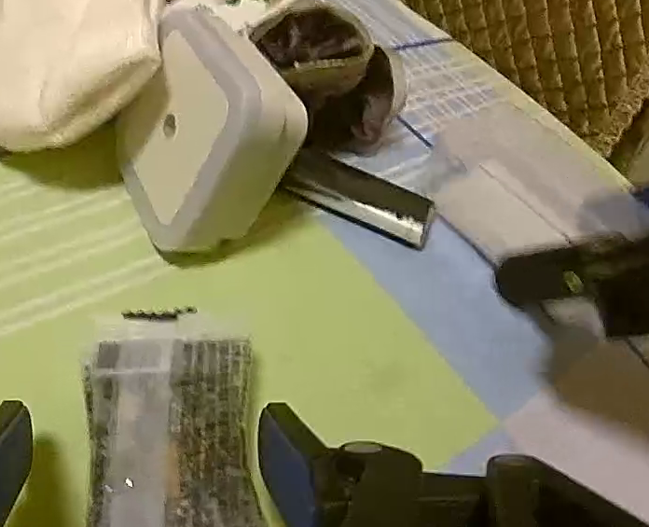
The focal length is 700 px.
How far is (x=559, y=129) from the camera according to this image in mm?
339

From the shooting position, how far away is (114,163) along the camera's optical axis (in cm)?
24.4

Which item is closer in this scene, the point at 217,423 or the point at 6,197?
the point at 217,423

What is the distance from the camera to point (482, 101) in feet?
1.111

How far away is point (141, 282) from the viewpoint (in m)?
0.213

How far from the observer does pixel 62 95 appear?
0.200 m

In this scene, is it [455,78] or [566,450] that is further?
[455,78]

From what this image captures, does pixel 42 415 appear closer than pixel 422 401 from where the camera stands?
Yes

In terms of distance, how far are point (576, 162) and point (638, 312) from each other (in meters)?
0.168

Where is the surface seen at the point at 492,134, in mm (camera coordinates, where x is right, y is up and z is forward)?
(81, 59, 318)

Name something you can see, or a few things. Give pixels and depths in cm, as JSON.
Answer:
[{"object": "white square case", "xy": [208, 140], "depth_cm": 19.6}, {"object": "dark flat bar", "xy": [372, 201], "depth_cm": 25.0}, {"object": "white folded cloth", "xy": [74, 37], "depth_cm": 20.1}]

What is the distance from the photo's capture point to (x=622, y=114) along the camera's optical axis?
691 millimetres

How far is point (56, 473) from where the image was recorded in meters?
0.165

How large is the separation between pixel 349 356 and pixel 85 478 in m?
0.088

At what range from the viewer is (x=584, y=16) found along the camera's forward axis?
27.12 inches

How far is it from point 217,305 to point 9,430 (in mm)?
103

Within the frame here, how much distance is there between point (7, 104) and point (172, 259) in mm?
76

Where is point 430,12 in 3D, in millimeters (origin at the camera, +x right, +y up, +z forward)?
(145, 310, 835)
